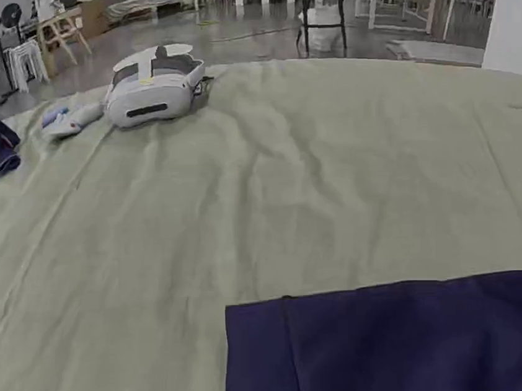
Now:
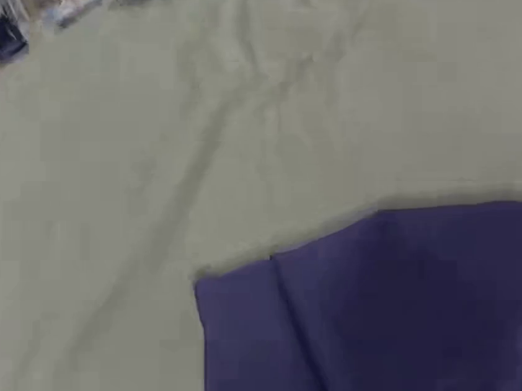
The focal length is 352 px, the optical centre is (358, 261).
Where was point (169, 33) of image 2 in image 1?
[155, 200]
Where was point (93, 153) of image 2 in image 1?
out of view
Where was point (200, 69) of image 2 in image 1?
[187, 284]
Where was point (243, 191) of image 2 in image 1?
out of view
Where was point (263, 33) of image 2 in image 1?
[261, 225]
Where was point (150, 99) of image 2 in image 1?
[129, 324]
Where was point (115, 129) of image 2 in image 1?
[93, 365]
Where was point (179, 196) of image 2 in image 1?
out of view
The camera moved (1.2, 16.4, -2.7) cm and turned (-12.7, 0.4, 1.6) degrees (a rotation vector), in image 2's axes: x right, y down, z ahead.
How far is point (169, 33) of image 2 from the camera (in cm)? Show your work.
In image 1: (155, 200)
Lens distortion: too large to triangulate
Estimated depth ≈ 36.6 cm
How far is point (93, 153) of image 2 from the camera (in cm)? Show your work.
In image 1: out of view, so can't triangulate
Estimated depth ≈ 25.3 cm
